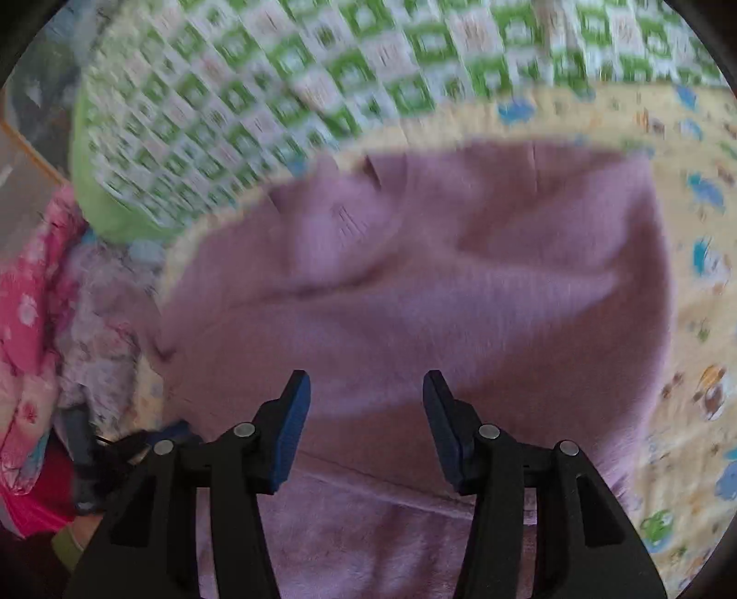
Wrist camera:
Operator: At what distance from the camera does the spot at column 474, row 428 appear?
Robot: roughly 3.0in
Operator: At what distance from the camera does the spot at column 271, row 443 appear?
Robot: roughly 2.9in
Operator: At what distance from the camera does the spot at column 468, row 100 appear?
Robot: roughly 7.6in
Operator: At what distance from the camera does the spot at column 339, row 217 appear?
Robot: roughly 7.9in
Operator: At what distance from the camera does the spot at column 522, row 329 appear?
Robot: roughly 4.3in
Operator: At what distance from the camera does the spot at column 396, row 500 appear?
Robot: roughly 4.8in
